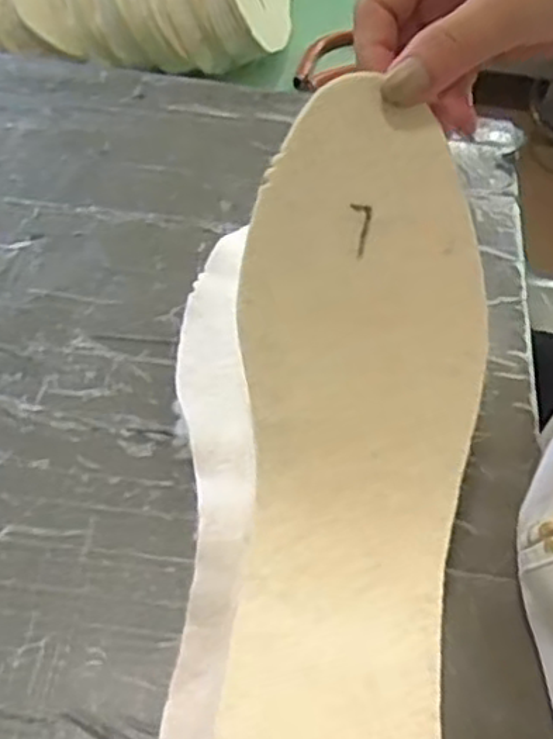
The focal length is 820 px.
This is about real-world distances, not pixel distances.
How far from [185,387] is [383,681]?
5.96 inches

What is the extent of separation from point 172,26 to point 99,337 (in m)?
0.260

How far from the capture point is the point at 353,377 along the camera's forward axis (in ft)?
1.024

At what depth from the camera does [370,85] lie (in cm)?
31.8

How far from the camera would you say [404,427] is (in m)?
0.310

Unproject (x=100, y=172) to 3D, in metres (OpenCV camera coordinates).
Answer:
(-0.097, -0.109, 0.453)

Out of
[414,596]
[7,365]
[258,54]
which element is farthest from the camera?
[258,54]

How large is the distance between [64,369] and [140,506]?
7.8 cm

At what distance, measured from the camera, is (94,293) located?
15.83 inches

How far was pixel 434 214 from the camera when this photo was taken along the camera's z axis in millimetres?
326

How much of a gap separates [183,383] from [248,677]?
0.461ft

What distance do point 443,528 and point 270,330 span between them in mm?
96

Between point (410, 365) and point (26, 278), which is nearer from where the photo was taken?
point (410, 365)

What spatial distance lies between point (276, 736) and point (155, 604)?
89mm

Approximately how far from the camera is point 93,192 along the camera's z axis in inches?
17.39

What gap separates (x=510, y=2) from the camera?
303mm

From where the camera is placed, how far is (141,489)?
34.3cm

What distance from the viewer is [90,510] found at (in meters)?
0.336

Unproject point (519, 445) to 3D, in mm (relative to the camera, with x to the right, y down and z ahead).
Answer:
(107, 33, 366)

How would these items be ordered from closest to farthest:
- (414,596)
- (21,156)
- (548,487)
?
(414,596) → (548,487) → (21,156)

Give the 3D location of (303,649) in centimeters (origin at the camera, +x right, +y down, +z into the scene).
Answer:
(0.8, 8.9, 26.2)

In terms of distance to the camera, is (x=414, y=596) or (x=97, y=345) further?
(x=97, y=345)

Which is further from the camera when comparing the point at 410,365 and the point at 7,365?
the point at 7,365
